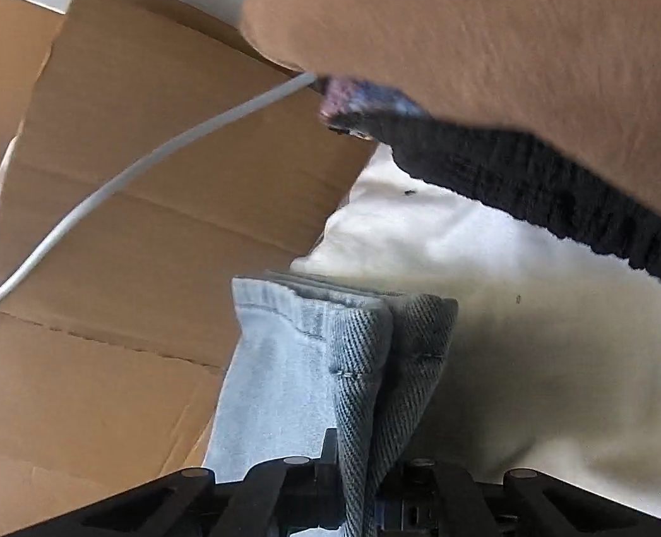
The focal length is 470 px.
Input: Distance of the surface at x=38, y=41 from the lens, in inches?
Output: 18.0 inches.
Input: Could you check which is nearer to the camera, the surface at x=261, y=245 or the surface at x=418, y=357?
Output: The surface at x=418, y=357.
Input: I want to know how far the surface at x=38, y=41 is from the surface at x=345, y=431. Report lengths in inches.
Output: 24.1 inches.
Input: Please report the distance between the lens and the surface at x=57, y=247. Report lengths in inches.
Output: 10.9 inches.
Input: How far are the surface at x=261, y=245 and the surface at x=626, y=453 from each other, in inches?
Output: 10.3 inches.
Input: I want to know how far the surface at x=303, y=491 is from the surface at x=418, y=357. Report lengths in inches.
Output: 1.7 inches.
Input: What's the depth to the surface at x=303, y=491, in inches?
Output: 3.6 inches.
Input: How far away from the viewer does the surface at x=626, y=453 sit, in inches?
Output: 4.1 inches.
